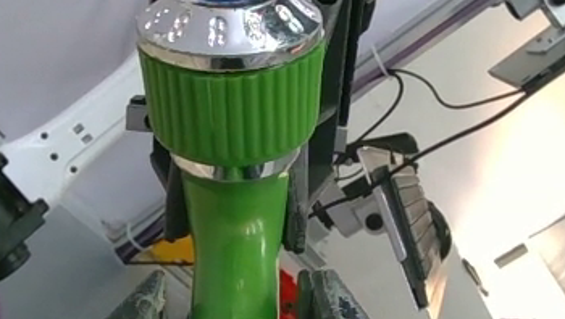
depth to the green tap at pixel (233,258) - 13.5 centimetres
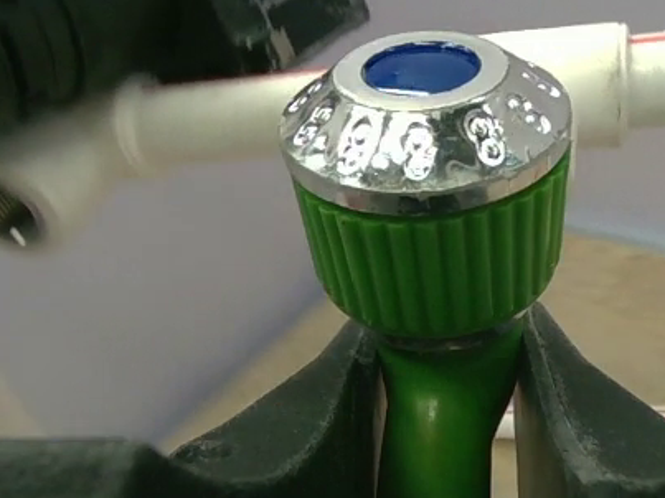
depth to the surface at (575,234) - 74.7 centimetres
